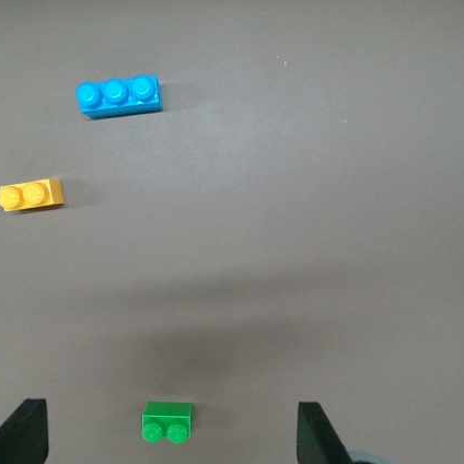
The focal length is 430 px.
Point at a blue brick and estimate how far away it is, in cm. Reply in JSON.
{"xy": [116, 96], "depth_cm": 47.9}
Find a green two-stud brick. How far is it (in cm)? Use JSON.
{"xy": [165, 419], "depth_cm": 54.1}
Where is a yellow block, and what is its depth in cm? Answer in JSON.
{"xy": [41, 193], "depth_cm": 50.0}
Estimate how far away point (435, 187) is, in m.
0.533
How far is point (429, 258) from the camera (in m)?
0.545
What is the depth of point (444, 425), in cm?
57.4
